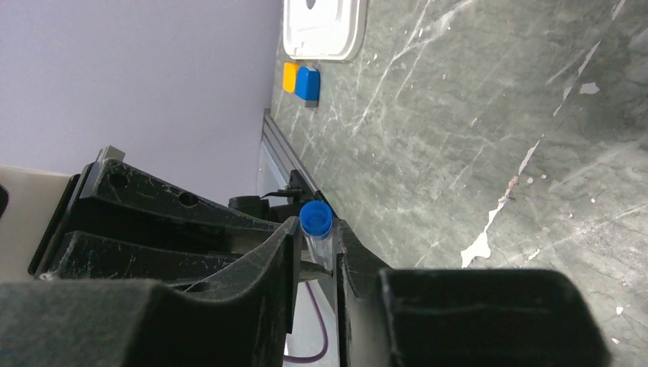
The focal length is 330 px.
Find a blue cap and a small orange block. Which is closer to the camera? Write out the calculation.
Blue cap: pixel (315, 217), depth ≈ 13.6 cm
Small orange block: pixel (290, 76), depth ≈ 50.4 cm
Depths: 13.6 < 50.4
Closer to the camera: blue cap
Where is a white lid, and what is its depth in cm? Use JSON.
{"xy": [321, 30], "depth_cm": 41.4}
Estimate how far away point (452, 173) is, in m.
0.265
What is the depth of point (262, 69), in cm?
63.1
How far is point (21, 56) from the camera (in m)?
0.472
